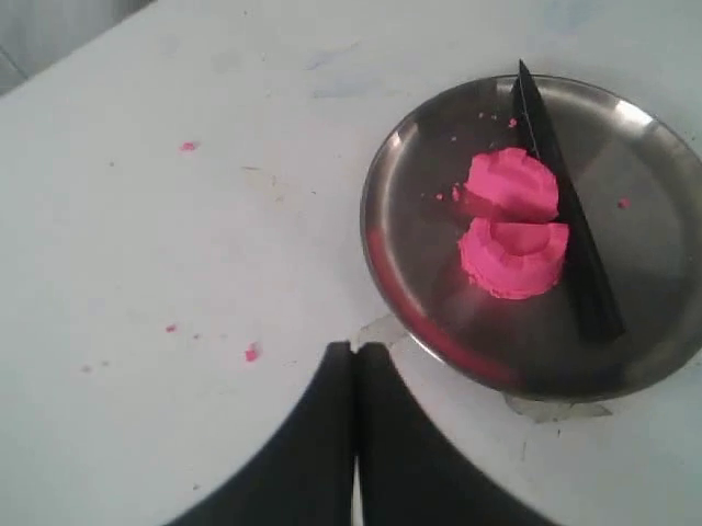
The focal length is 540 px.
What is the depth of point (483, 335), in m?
0.374
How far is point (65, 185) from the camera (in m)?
0.454
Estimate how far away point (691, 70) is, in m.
0.461
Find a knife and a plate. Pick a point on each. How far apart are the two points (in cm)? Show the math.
Knife: pixel (600, 323), depth ≈ 37.0 cm
Plate: pixel (522, 347), depth ≈ 36.9 cm
Offset across the image ≈ 5.5 cm
Depth offset = 37.0 - 36.9 = 0.1 cm
Total distance = √(offset across the image² + depth offset²) = √(5.5² + 0.1²) = 5.5 cm
